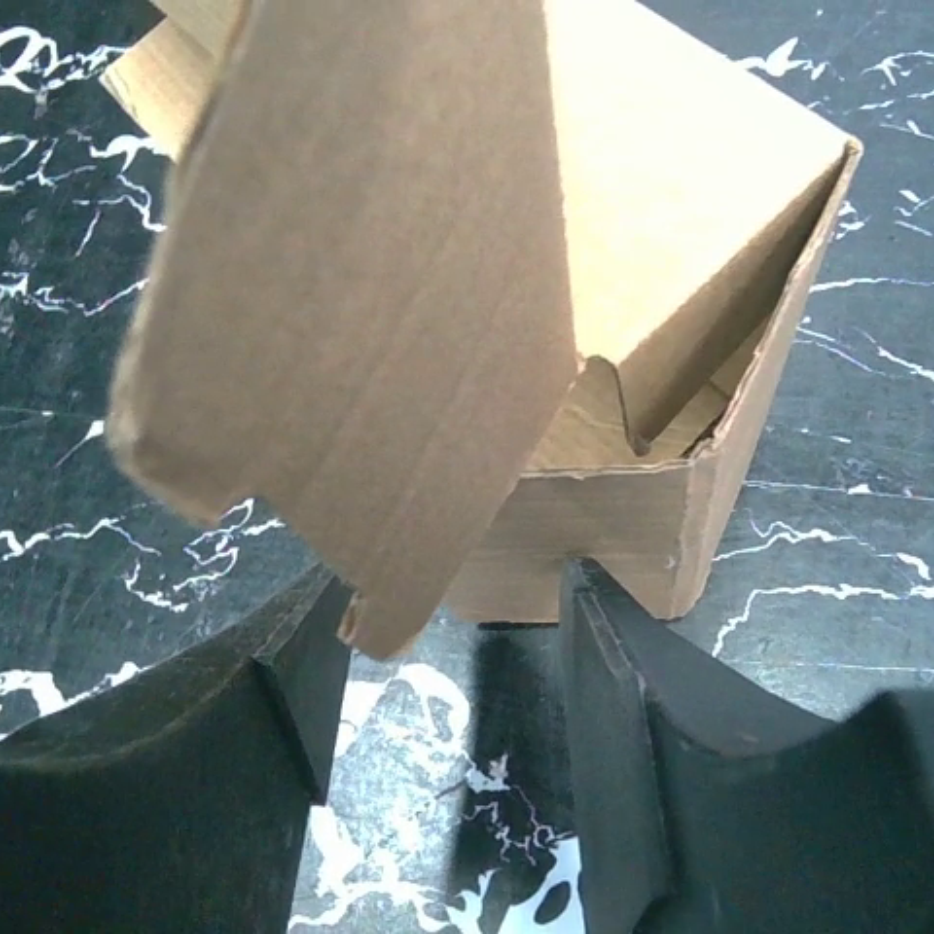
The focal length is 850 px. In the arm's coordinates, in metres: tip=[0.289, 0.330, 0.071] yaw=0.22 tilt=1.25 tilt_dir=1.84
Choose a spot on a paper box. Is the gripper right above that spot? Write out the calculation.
Paper box: pixel (502, 215)
Where the gripper would land: (480, 610)
Offset right in the picture ≈ 0.023 m
Offset up in the picture ≈ 0.009 m
Picture right, in the arm's axes = (cos(yaw), sin(yaw)) = (cos(0.22), sin(0.22)) = (0.976, 0.218)
Picture up, in the arm's axes = (-sin(yaw), cos(yaw)) = (-0.218, 0.976)
Move = offset right × picture right + offset up × picture up = 0.023 × (0.976, 0.218) + 0.009 × (-0.218, 0.976) = (0.020, 0.014) m
New position = tip + move = (0.289, 0.330) + (0.020, 0.014) = (0.309, 0.344) m
Length of the move = √(0.020² + 0.014²) = 0.024 m
Lined up (within 0.02 m)? 0.024 ≥ 0.02, so no
